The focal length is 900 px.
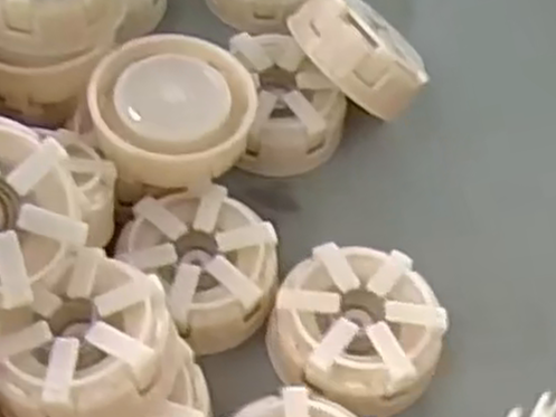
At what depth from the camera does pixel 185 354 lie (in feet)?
1.008

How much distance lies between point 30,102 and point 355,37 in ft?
0.435

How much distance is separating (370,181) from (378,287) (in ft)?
0.248

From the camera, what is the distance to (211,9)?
1.417ft

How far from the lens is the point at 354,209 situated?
15.09 inches

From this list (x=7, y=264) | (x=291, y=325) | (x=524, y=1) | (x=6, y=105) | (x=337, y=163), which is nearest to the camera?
(x=7, y=264)

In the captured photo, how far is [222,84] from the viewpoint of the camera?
34.5 centimetres

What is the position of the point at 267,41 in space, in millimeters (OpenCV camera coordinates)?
(-4, -73, 391)

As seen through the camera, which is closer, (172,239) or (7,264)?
(7,264)

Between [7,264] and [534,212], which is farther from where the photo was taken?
[534,212]

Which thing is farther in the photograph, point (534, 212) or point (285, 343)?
point (534, 212)

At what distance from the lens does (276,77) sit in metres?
0.386

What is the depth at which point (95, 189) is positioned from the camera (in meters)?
0.319

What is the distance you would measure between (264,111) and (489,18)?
14.4 cm

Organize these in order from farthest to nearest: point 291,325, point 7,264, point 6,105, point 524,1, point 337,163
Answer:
point 524,1, point 337,163, point 6,105, point 291,325, point 7,264

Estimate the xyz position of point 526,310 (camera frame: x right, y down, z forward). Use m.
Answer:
(0.102, 0.042, 0.373)

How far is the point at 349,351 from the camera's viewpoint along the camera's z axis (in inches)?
12.47

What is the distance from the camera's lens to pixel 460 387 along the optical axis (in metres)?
0.342

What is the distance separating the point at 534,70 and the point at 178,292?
21.9 centimetres

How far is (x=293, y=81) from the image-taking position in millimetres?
387

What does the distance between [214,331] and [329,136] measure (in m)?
0.105

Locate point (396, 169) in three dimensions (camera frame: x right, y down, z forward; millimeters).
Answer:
(53, -17, 402)

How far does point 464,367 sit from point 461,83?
14.7 cm
